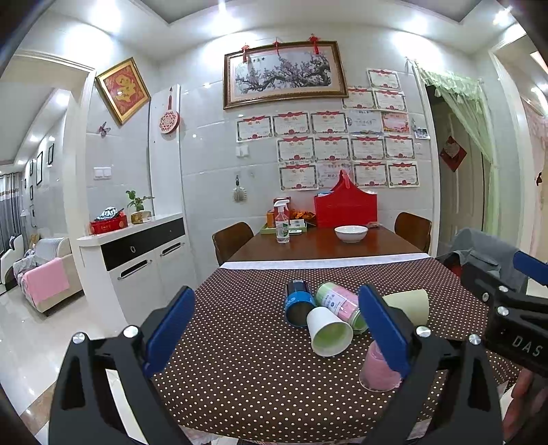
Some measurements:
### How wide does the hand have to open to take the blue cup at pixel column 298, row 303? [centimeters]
It measures about 6.6 cm.

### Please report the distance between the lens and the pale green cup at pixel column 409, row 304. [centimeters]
Maybe 32.0 cm.

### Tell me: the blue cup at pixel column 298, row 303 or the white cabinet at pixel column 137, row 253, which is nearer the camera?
It looks like the blue cup is nearer.

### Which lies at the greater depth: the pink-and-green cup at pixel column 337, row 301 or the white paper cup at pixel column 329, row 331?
Farther: the pink-and-green cup

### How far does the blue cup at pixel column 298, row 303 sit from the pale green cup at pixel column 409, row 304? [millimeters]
About 223 mm.

